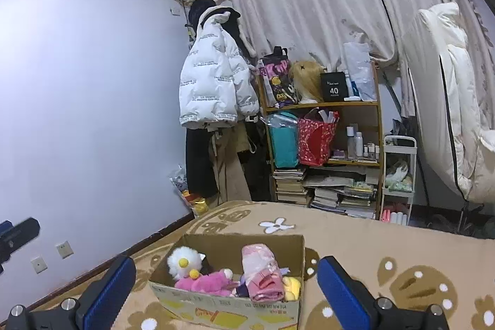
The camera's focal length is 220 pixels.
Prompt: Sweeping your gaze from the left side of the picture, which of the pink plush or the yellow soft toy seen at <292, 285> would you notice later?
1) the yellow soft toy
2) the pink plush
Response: 1) the yellow soft toy

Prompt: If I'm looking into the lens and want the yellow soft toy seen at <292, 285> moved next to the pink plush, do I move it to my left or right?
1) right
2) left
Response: 1) right

